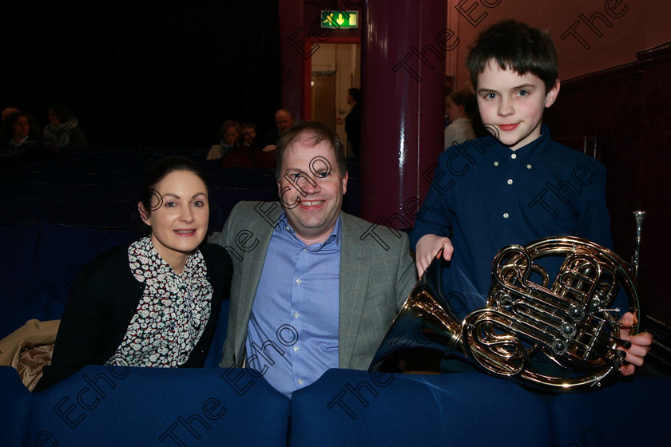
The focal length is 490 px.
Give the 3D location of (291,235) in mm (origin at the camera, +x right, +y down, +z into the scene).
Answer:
(-155, 44, 1752)

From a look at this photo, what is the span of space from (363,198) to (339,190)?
1.28 m

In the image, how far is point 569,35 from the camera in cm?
417

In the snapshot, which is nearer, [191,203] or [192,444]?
[192,444]

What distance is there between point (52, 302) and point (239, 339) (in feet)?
3.58

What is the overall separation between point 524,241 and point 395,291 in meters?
0.46

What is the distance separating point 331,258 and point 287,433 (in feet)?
2.11

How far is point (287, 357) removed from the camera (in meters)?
1.62

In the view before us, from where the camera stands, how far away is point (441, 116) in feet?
9.31

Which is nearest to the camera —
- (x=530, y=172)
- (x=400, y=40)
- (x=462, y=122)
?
(x=530, y=172)

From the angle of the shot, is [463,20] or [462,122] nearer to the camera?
[462,122]

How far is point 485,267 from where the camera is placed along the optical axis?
4.84 feet

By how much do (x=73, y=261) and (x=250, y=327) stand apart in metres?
1.07

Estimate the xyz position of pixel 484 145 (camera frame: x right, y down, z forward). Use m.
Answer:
(0.47, -0.25, 1.56)

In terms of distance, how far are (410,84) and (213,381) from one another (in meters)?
2.02

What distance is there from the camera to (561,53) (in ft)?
14.8

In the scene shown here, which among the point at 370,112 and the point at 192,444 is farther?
the point at 370,112

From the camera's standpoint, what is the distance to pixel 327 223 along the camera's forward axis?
1.70 meters

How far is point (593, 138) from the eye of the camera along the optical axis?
3816mm

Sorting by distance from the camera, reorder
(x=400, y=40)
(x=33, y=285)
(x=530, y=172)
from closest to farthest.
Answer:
(x=530, y=172), (x=33, y=285), (x=400, y=40)

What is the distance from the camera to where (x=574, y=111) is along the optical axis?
13.4ft

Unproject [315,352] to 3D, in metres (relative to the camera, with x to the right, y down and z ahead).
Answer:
(-0.06, 0.43, 1.63)

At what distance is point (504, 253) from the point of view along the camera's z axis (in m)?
1.27
